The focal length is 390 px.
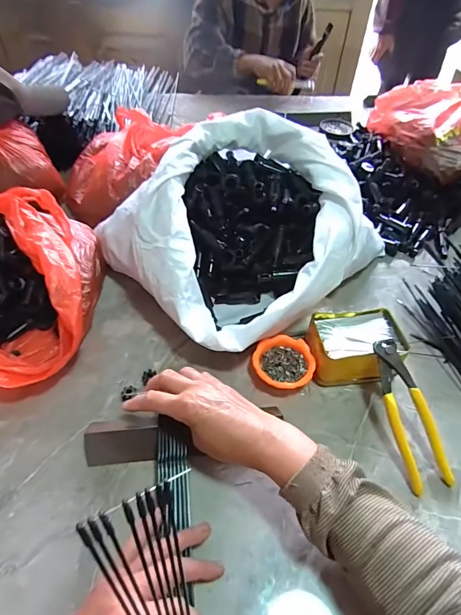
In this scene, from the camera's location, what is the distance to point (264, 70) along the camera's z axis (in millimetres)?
1136

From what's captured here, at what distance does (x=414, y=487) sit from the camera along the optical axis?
16.33 inches

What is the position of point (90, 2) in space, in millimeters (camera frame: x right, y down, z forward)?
(-663, -1439, 1844)

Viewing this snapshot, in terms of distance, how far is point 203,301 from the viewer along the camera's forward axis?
531mm

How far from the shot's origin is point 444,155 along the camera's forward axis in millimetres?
767

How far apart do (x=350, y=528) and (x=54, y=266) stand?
0.431m

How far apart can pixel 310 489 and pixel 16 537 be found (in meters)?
0.284

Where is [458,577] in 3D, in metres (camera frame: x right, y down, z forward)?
(0.161, 0.191, 0.277)

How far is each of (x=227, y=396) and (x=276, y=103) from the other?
3.611 ft

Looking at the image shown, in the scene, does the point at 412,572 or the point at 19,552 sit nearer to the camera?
the point at 412,572

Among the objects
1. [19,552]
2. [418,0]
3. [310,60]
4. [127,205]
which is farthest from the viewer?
[418,0]

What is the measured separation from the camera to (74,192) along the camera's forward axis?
2.406 feet

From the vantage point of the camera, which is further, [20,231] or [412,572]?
[20,231]

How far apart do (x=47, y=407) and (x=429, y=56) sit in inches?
99.84

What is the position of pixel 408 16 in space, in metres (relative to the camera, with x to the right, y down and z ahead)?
(0.902, -1.475, 1.977)

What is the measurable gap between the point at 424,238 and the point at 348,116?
53.7 centimetres

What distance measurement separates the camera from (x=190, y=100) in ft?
3.880

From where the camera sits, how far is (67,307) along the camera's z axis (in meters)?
0.481

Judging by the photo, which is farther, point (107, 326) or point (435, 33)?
point (435, 33)

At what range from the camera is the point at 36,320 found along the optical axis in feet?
1.792

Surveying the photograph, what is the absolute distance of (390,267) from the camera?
697mm

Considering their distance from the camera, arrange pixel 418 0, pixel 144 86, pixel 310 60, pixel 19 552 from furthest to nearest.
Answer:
pixel 418 0, pixel 310 60, pixel 144 86, pixel 19 552

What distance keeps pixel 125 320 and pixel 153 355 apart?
0.073 m
